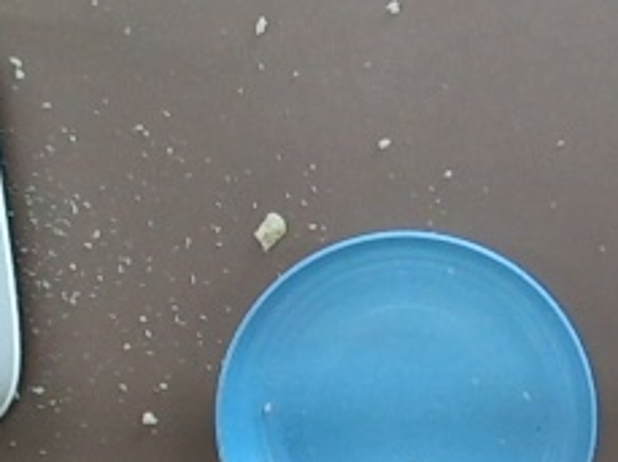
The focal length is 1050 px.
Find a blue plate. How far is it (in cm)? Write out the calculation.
Pixel: (403, 395)
Edge pixels: (217, 418), (595, 418)
Size in the image = 595 - 217 = 378 px
True size ≈ 19.7 cm
Depth = focal length * true size / size in the image = 1050 * 19.7 / 378 = 54.7 cm
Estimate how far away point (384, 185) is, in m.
0.55
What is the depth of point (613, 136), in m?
0.55
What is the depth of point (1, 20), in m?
0.54
